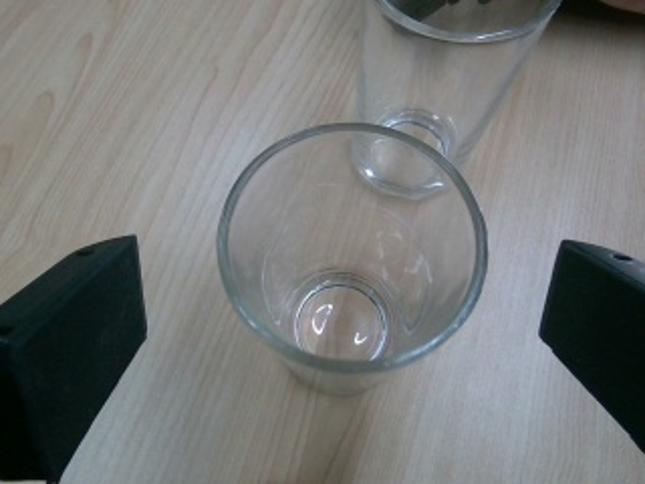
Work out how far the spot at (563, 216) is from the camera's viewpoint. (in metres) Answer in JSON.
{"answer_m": 0.223}
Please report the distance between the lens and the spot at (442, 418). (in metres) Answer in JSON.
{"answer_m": 0.189}
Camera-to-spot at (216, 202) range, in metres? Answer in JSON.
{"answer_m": 0.229}
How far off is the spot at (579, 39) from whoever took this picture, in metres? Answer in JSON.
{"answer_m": 0.266}
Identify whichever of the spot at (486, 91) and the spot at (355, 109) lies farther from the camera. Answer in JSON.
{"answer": "spot at (355, 109)"}
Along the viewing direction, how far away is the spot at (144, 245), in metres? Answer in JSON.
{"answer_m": 0.221}
